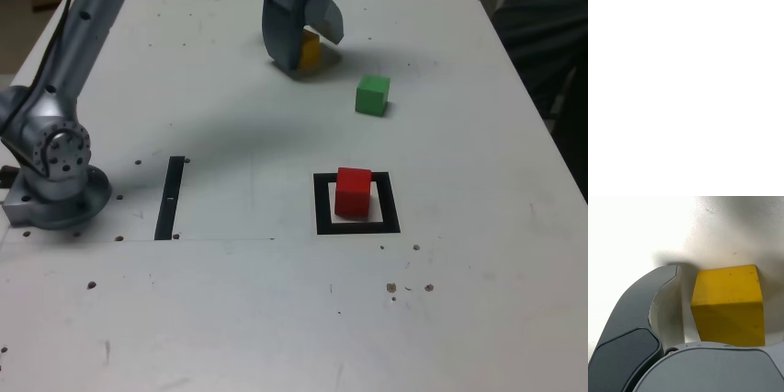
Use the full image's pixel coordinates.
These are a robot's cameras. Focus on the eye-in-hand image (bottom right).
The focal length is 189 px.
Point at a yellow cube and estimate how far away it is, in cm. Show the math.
Location: (728, 303)
Endpoints: (691, 308), (762, 305)
Span in the image = √((762 − 691)² + (308 − 305)²) = 71 px
True span ≈ 4.0 cm
Depth = focal length × true span ÷ span in the image = 189 × 4.0 ÷ 71 = 10.6 cm
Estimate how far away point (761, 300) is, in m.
0.103
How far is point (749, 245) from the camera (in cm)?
12.4
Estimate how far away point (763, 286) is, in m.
0.139
